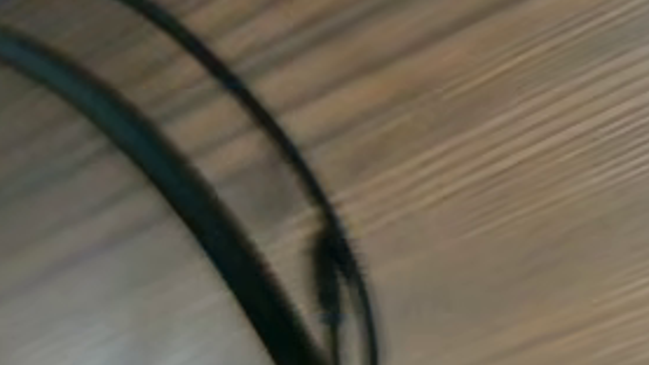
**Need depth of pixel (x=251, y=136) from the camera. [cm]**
17.7 cm

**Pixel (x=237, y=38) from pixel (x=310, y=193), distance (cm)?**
3.8 cm

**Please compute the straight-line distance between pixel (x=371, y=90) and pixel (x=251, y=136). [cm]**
3.0 cm

